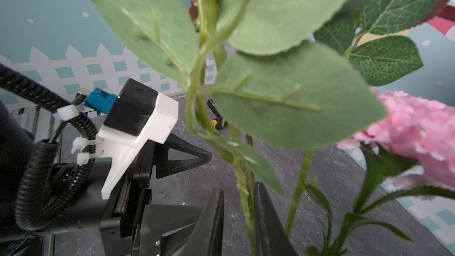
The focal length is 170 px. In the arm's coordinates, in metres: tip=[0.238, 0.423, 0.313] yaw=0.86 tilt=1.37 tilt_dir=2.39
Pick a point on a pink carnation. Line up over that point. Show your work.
Pink carnation: pixel (429, 131)
Spot straight below the gripper: (237, 200)
Error right in the picture ≈ 0.066 m
Error up in the picture ≈ 0.004 m
Picture right, in the arm's axes = (cos(yaw), sin(yaw)) = (cos(0.86), sin(0.86)) = (0.652, 0.758)
Picture up, in the arm's axes = (-sin(yaw), cos(yaw)) = (-0.758, 0.652)
Move = error right · picture right + error up · picture up = 0.066 · (0.652, 0.758) + 0.004 · (-0.758, 0.652) = (0.040, 0.053) m
Goal = tip + move = (0.238, 0.423) + (0.040, 0.053) = (0.278, 0.476) m
Distance to move = √(0.040² + 0.053²) = 0.066 m
Lined up to begin with (within 0.02 m)? 0.066 ≥ 0.02, so no
